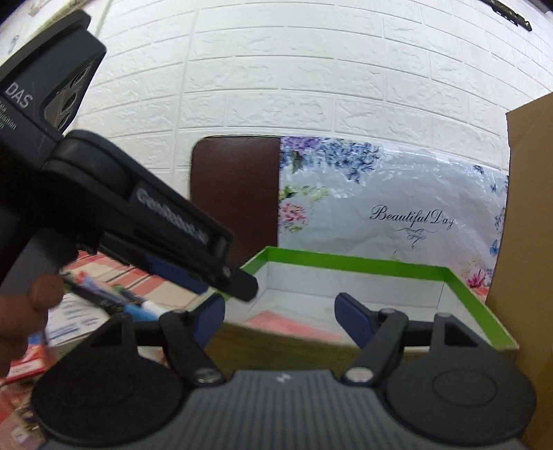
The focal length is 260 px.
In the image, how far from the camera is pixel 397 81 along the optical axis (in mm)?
375

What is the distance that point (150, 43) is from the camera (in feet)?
1.443

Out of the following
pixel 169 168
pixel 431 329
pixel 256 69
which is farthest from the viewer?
pixel 169 168

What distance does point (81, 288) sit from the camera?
26.1 centimetres

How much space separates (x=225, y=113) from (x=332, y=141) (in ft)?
0.703

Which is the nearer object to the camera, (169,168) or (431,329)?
(431,329)

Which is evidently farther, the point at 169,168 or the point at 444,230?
the point at 169,168

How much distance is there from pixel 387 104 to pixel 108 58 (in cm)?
74.6

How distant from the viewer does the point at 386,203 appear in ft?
1.324

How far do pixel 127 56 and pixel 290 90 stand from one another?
475 mm

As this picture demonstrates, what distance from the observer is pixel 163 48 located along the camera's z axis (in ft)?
1.438

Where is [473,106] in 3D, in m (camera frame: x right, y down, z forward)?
(0.369, -0.257, 0.349)

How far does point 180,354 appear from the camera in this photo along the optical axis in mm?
63

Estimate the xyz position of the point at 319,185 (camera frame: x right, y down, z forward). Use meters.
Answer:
(0.059, -0.088, 0.420)

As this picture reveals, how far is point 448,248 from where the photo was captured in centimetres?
39.4

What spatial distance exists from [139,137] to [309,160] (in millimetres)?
398

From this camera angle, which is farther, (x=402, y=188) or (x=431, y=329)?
(x=402, y=188)

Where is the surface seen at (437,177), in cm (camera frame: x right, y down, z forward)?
(26.3, -10.4, 37.7)

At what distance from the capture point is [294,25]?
0.383m

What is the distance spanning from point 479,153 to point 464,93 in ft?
0.400

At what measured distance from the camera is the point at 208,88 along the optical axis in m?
0.444

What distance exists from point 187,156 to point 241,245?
21.5 centimetres

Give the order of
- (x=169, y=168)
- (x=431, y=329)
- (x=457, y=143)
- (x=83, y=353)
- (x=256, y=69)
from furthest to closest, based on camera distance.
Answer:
(x=169, y=168) → (x=256, y=69) → (x=457, y=143) → (x=431, y=329) → (x=83, y=353)
